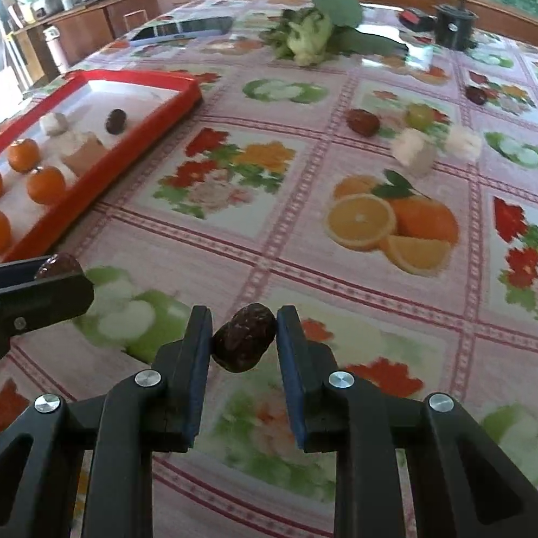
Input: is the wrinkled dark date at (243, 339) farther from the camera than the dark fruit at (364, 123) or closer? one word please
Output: closer
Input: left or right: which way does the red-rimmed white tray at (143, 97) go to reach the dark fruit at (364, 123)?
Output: right
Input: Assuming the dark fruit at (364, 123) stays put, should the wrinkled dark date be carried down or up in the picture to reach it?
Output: up
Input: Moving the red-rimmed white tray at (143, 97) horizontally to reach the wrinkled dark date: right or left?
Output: right
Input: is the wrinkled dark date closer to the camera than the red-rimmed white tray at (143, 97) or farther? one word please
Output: closer
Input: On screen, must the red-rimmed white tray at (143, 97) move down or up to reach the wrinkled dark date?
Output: down
